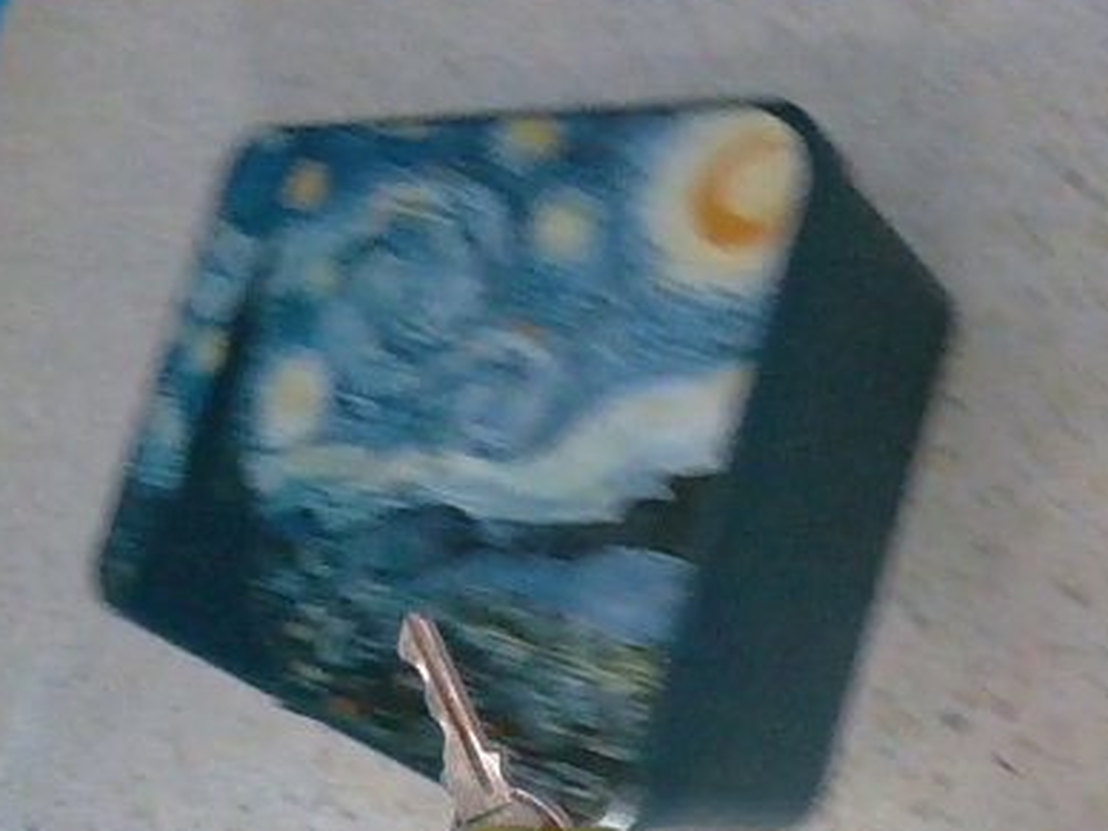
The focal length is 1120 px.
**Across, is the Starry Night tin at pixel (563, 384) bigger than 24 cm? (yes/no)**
No

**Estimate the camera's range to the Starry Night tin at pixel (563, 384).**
201 mm

